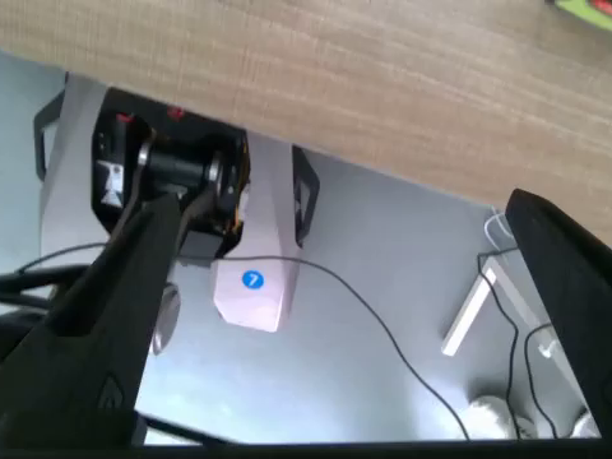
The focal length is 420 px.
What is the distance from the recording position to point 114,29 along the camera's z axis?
0.814ft

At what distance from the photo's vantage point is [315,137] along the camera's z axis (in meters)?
0.262

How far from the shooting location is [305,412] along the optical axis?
1300mm

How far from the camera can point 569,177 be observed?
0.261m

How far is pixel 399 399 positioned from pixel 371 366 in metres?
0.151

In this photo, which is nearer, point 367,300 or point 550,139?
point 550,139

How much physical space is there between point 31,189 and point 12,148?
4.40 inches

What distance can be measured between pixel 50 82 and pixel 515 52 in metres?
1.081

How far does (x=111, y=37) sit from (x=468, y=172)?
236 millimetres

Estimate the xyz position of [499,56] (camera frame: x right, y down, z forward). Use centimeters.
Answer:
(11.2, -10.0, 23.9)

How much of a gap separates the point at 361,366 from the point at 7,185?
3.631ft

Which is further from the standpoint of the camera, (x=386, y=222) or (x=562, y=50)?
(x=386, y=222)

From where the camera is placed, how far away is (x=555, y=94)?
244 millimetres

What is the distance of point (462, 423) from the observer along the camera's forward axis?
4.213ft

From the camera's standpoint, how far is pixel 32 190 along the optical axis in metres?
1.109

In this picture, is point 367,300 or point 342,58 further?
point 367,300

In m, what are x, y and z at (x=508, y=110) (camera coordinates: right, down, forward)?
(0.122, -0.072, 0.249)

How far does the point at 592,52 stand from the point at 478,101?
0.066 meters

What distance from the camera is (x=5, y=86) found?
100.3 cm

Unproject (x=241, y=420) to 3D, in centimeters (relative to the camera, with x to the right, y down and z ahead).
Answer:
(-20.4, 60.4, 132.0)

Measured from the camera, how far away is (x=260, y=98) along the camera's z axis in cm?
25.7
